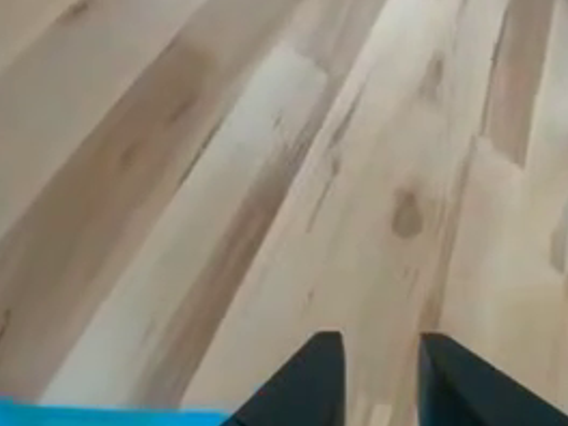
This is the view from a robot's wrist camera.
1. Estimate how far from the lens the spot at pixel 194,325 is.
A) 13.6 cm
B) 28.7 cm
B)
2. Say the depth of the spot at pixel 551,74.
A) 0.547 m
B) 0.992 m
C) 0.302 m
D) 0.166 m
A)
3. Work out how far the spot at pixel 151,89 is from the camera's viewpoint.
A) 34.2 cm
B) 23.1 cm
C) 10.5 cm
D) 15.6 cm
A)
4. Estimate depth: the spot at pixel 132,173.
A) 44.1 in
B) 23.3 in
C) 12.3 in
C)
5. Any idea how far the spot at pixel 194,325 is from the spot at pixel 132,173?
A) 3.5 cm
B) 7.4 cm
B)
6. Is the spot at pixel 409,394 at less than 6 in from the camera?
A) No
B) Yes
A)
